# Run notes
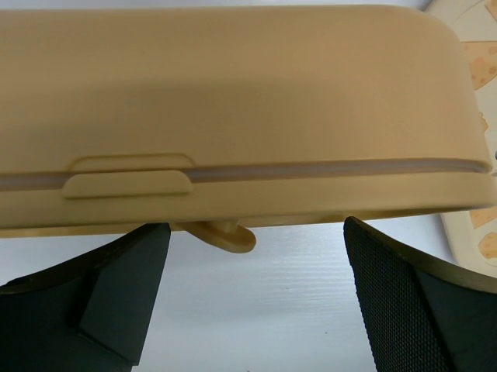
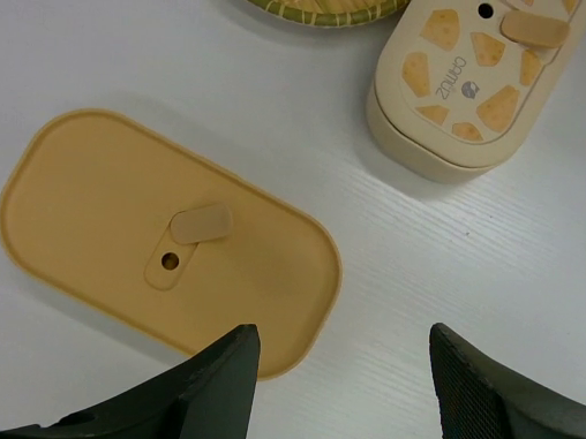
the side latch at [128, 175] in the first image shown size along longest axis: 0.035 m.
